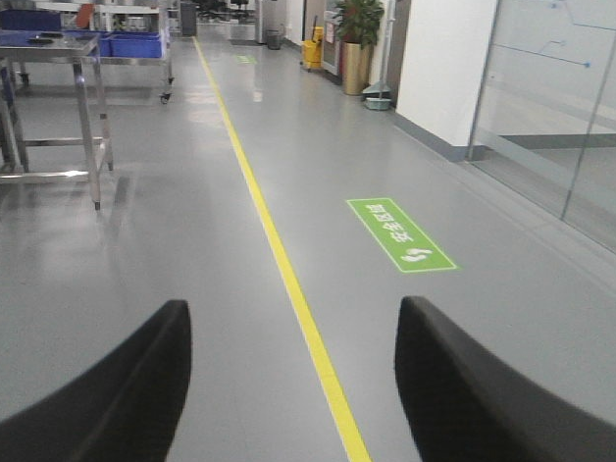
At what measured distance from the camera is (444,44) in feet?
11.22

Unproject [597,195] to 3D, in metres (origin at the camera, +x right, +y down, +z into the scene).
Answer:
(1.461, -0.180, 2.492)

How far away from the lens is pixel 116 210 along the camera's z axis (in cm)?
241.7

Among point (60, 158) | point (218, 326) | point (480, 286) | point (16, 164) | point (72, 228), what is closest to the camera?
point (218, 326)

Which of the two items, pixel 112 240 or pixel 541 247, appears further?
pixel 541 247

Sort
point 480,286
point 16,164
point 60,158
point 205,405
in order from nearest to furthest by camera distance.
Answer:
point 205,405, point 480,286, point 16,164, point 60,158

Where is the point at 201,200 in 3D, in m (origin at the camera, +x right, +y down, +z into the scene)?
(-0.569, -0.163, 2.581)

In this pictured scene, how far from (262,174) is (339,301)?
1350 mm

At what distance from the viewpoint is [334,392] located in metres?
1.46

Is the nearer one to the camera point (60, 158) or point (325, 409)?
point (325, 409)

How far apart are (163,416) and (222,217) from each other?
2365mm

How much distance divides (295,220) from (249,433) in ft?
4.23

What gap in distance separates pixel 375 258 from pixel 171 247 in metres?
0.90

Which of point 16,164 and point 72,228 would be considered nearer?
point 72,228

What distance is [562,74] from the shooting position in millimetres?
2628

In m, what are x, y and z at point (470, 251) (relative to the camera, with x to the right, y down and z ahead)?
(0.758, 0.095, 2.297)

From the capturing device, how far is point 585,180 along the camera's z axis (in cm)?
255.7

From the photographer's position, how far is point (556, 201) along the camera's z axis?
2741 mm

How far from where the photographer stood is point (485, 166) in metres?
3.31

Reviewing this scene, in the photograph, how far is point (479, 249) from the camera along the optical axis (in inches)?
91.52

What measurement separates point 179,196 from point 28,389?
138.4 centimetres

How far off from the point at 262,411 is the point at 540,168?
2.25 metres

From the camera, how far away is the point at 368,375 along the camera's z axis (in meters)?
1.53
